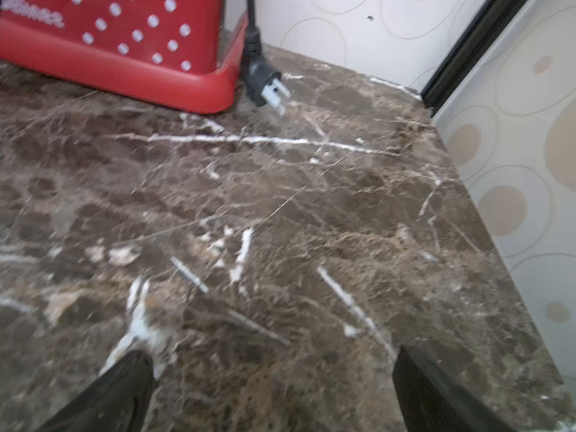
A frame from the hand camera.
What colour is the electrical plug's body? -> Black
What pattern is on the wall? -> Circles and round spots
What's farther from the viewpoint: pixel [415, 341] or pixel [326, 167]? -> pixel [326, 167]
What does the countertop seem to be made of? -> Marble or similar stone
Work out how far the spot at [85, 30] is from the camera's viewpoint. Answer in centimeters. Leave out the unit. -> 17.5
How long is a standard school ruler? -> A standard school ruler is about 30 centimetres long.
